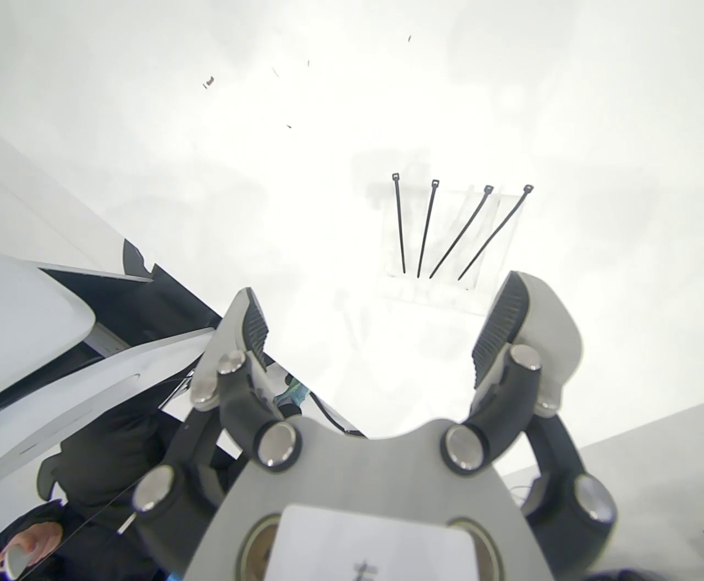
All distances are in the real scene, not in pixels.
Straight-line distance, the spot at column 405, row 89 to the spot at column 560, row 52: 0.10 meters.
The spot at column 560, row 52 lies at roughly 0.16 meters from the camera.
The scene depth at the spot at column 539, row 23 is 0.16 meters.
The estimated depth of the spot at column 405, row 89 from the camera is 0.19 meters.
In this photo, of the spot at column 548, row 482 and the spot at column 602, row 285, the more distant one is the spot at column 602, row 285.
